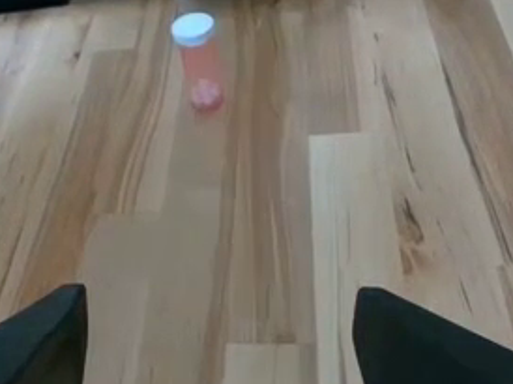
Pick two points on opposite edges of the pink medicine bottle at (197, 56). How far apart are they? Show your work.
Real size ≈ 6.6 cm
Opposite edges: (190, 13), (206, 111)
Apparent size = √((206 - 190)² + (111 - 13)²) = 99 px
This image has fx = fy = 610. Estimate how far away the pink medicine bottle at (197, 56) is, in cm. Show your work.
Distance = focal length × real size / apparent size = 610 × 6.6 / 99 = 40.7 cm
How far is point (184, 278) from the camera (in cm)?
32.8
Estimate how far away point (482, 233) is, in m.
0.308
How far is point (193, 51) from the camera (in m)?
0.376
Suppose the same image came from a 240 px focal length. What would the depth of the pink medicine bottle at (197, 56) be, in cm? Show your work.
Distance = focal length × real size / apparent size = 240 × 6.6 / 99 = 16.0 cm
